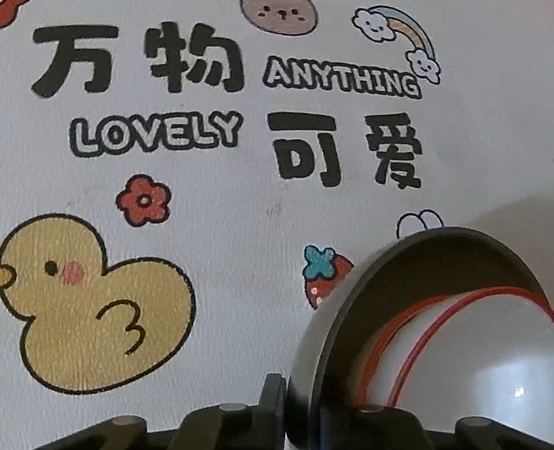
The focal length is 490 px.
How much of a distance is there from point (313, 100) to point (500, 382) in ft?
0.450

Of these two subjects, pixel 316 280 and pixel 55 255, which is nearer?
pixel 55 255

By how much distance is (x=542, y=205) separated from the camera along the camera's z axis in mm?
264

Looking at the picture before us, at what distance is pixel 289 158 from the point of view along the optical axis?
0.640 ft

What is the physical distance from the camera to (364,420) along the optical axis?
101 millimetres

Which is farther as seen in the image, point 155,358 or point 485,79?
point 485,79

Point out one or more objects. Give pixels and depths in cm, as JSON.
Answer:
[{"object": "steel bowl", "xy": [329, 343], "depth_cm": 13.2}]

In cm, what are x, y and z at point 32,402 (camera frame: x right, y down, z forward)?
(-8.0, 5.5, 13.6)

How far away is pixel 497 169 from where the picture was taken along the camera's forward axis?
251 mm

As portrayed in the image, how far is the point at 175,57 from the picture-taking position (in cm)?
18.2

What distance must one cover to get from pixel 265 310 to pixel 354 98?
0.105 meters

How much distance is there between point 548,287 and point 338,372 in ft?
0.593

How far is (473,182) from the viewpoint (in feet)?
0.786

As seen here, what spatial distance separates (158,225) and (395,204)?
105mm

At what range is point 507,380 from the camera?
156 mm

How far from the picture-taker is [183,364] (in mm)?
161

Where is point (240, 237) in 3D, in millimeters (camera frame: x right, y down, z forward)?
(-13, 5, 179)

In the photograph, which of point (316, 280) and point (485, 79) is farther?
point (485, 79)
